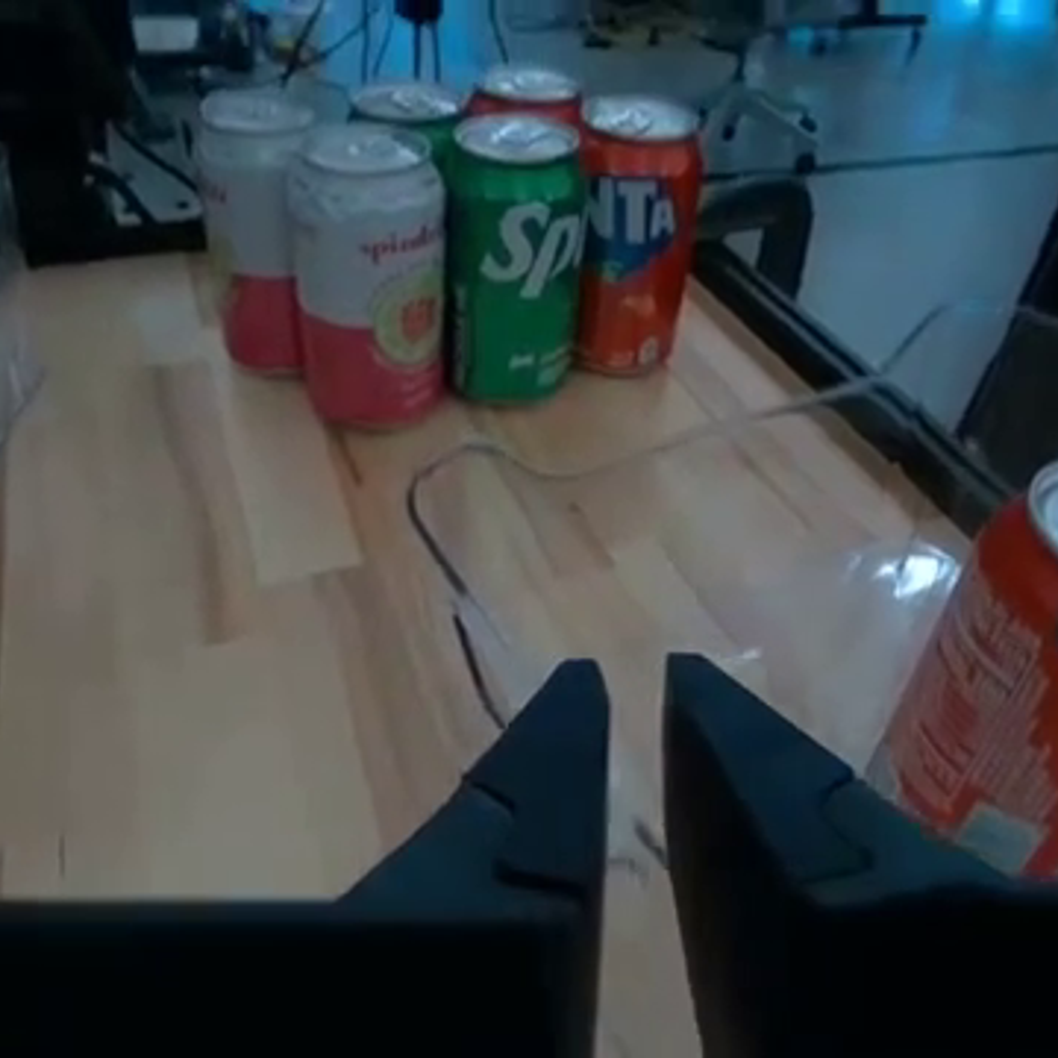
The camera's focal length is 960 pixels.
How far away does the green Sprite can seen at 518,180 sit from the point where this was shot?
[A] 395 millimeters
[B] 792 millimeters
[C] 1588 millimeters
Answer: [A] 395 millimeters
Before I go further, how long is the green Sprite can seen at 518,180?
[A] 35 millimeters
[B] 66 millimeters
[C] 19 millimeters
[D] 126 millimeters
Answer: [D] 126 millimeters
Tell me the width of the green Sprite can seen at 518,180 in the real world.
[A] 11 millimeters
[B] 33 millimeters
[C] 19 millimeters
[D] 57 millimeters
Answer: [D] 57 millimeters
